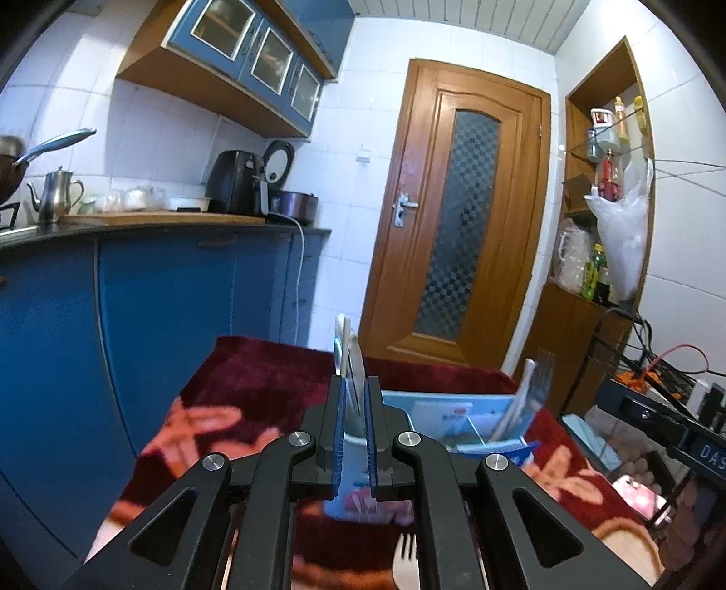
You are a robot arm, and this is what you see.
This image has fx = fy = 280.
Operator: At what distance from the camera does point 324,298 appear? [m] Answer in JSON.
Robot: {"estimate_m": 1.595}
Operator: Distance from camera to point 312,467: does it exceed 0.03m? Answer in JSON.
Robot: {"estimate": true}
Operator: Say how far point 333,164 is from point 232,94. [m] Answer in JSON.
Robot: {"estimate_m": 0.718}
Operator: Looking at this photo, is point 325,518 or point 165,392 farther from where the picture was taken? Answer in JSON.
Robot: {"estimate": "point 165,392"}
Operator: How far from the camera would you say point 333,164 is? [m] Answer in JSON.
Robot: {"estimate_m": 1.396}
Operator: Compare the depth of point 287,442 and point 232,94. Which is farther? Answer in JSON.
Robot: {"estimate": "point 232,94"}
